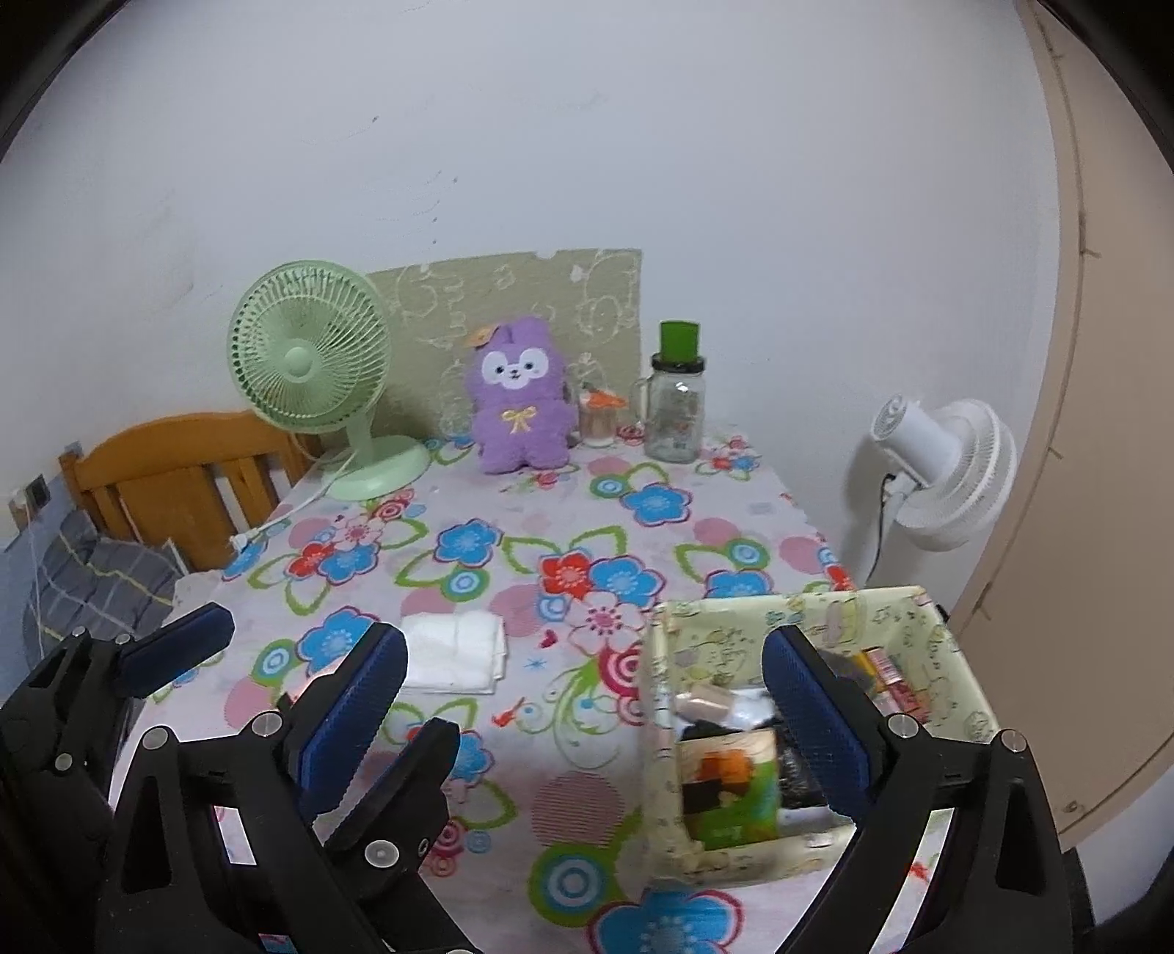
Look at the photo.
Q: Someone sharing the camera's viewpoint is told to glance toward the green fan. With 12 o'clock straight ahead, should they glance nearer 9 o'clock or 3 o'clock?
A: 9 o'clock
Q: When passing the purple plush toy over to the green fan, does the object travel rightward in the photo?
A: no
